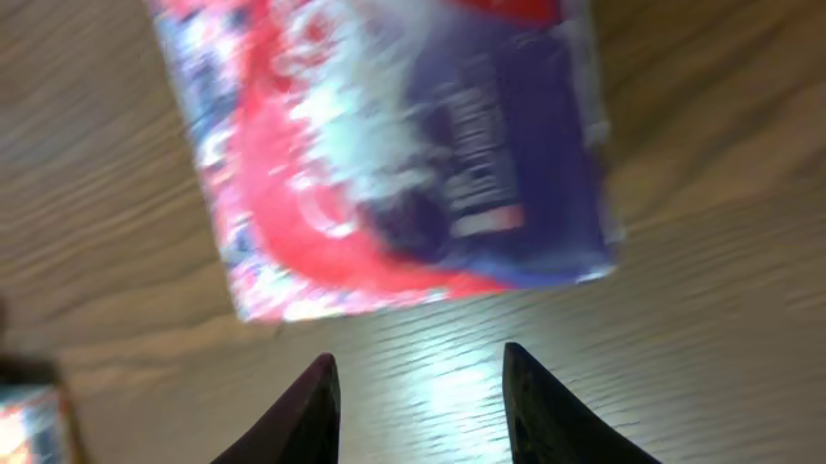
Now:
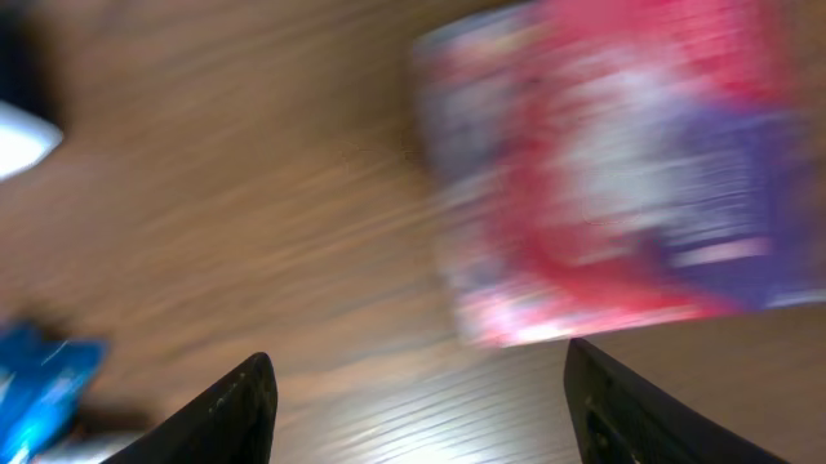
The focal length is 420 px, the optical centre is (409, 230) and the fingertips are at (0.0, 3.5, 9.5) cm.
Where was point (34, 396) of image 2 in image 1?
out of view
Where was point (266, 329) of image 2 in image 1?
[128, 289]
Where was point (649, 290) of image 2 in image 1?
[398, 271]
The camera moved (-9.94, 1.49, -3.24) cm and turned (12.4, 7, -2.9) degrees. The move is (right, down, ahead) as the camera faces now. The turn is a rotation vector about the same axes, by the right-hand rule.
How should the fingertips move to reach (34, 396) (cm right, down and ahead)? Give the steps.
Same point in image 1: out of view, so can't triangulate
Depth by eye: about 21.1 cm
Right of the camera: about -19.1 cm
Down from the camera: about 8.4 cm
Offset = (right, down, depth) - fingertips = (-19.1, 8.4, 21.1) - (0.0, 3.5, 9.5) = (-19.1, 4.9, 11.6) cm
Between the fingers? no
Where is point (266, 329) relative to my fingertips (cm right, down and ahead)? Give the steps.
Same point in image 1: (128, 289)
Lens distortion: small
Without the rotation = (128, 289) rotated by (-12.4, -7, 2.9) degrees = (22, 379)
Disparity in x = 22 - 266 = -244 px
Pixels from centre = 22 - 409 = -387 px
Depth = (focal length * move right - pixels from centre * move ahead) / disparity = (420 * (-9.94) - (-387) * (-3.24)) / (-244) = (-4174.8 - 1253.88) / (-244) = -5428.68 / (-244) = 22.2 cm
Right of the camera = (x - centre x) * depth / focal length = (266 - 409) * 22.2 / 420 = -7.6 cm
Down from the camera = (y - centre y) * depth / focal length = (329 - 230) * 22.2 / 420 = 5.2 cm
Offset = (right, down, depth) - fingertips = (-7.6, 5.2, 22.2) - (0.0, 3.5, 9.5) = (-7.6, 1.7, 12.7) cm
Between the fingers? no
